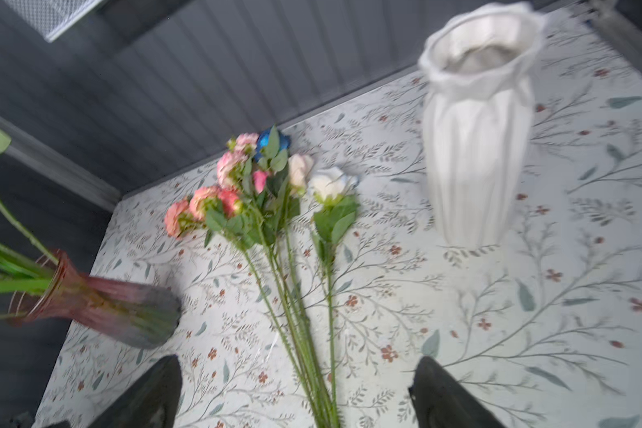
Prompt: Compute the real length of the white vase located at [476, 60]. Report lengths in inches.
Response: 9.5 inches

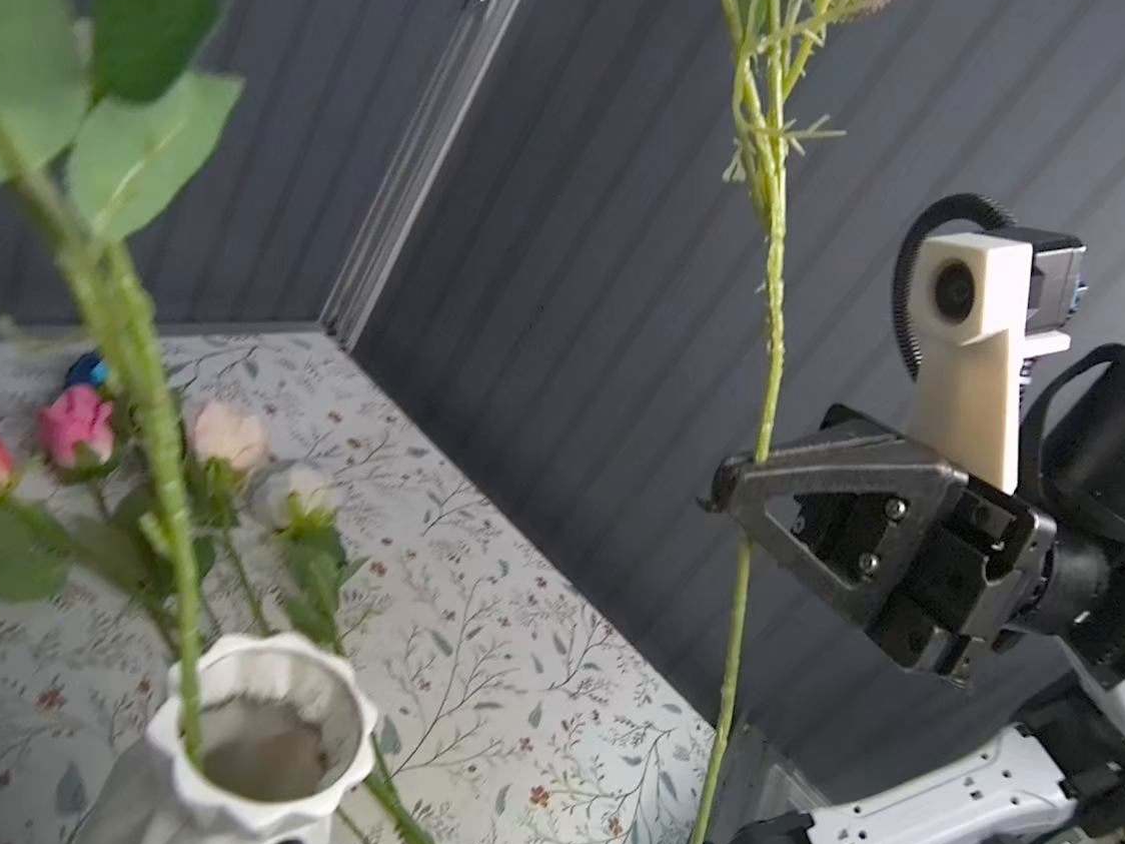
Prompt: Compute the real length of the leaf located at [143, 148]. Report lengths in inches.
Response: 1.4 inches

